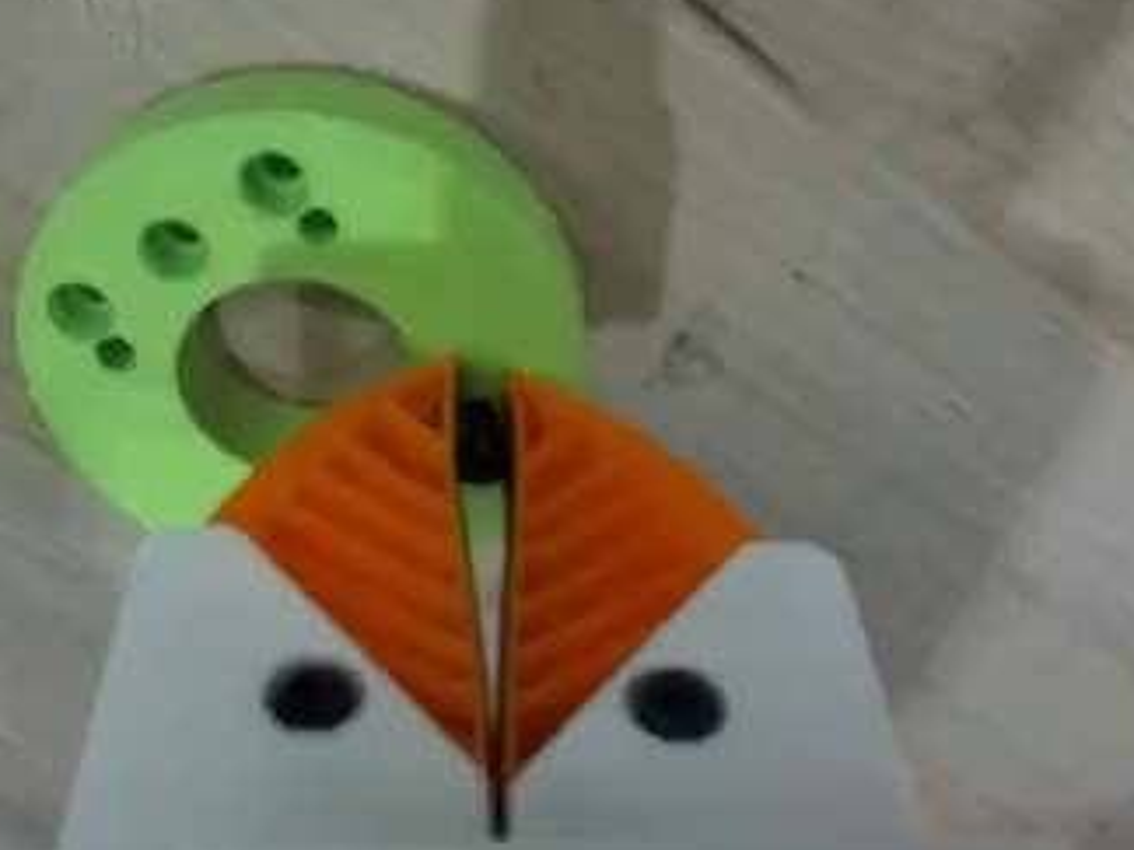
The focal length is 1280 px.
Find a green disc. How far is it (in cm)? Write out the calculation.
Pixel: (285, 173)
Opposite edges: (26, 366), (525, 183)
Size in pixels = √((525 - 26)² + (366 - 183)²) = 531 px
Real size ≈ 8.4 cm
Distance from the camera = focal length · real size / size in pixels = 1280 · 8.4 / 531 = 20.2 cm
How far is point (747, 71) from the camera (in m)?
0.186
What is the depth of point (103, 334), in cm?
20.2
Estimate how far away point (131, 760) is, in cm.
13.0
